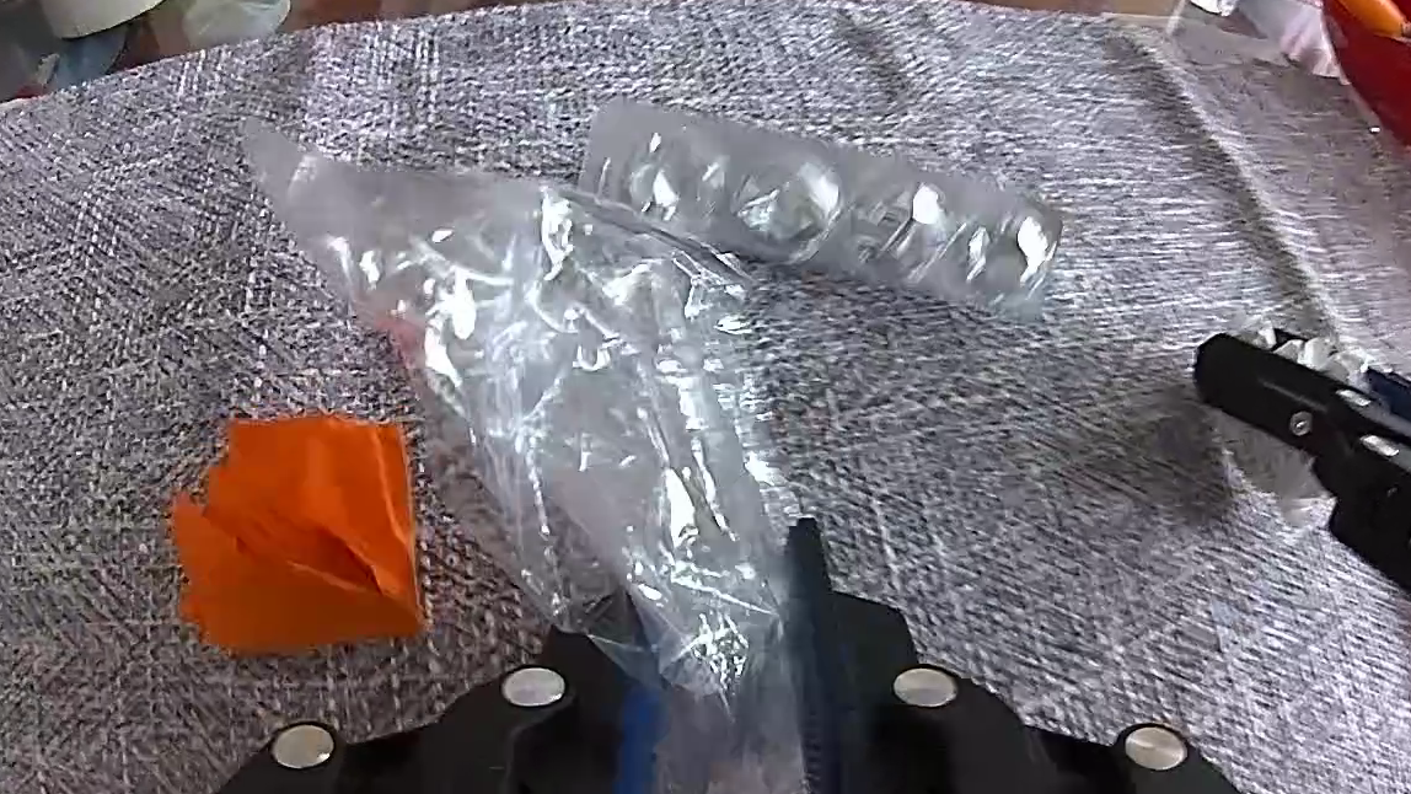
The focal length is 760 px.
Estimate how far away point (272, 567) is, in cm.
9.8
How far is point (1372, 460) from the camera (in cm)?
10.1
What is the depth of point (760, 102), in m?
0.208
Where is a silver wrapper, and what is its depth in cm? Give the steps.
Pixel: (733, 186)
Edges: (808, 264), (835, 144)
Size in the image = sqrt((835 - 808)**2 + (264 - 144)**2) = 123 px
Physical size ~ 2.8 cm
Distance from the camera = focal length * physical size / size in the image = 760 * 2.8 / 123 = 17.3 cm
